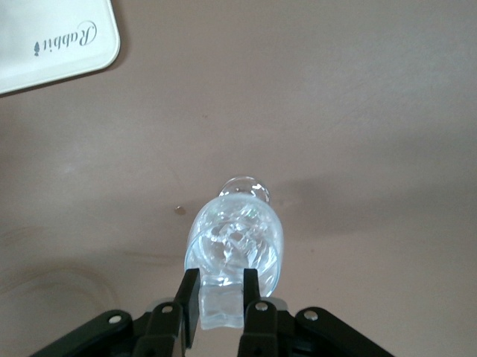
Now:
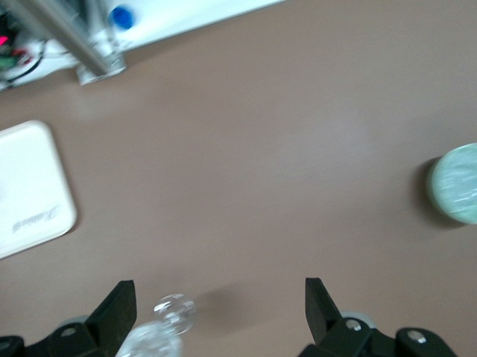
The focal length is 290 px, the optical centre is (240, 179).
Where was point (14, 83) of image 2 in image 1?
out of view
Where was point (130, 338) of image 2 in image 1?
[206, 206]
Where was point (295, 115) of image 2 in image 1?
out of view
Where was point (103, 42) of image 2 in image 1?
out of view
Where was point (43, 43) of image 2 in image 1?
out of view
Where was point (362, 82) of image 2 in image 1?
out of view
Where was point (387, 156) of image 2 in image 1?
out of view
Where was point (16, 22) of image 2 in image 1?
out of view
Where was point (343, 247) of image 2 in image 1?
out of view
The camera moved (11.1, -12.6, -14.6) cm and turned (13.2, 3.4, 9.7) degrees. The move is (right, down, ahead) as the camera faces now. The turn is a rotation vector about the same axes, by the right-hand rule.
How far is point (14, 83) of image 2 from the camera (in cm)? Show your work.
In image 1: out of view, so can't triangulate
Depth: about 55.6 cm
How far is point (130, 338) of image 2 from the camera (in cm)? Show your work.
In image 1: (206, 206)
Lens distortion: small
With the camera's turn undone = (206, 206) rotated by (-13.2, -3.4, -9.7) degrees = (197, 284)
Shift in x = 197 - 130 = 67 px
Pixels from centre = 197 - 240 = -43 px
Depth = (focal length * move right - pixels from centre * move ahead) / shift = (290 * 11.1 - (-43) * (-14.6)) / 67 = (3219 - 627.8) / 67 = 2591.2 / 67 = 38.7 cm
